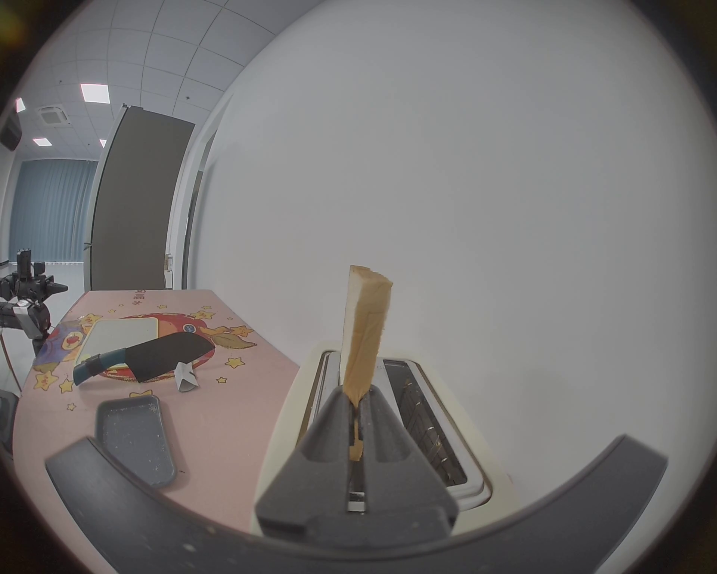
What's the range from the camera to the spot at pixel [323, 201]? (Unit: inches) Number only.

14.2

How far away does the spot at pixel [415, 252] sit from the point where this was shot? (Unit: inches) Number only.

10.1

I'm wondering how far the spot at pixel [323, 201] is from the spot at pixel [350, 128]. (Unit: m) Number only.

0.163

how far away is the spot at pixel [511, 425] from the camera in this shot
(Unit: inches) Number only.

6.9

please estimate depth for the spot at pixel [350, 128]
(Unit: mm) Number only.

326

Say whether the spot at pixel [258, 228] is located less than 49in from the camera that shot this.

yes

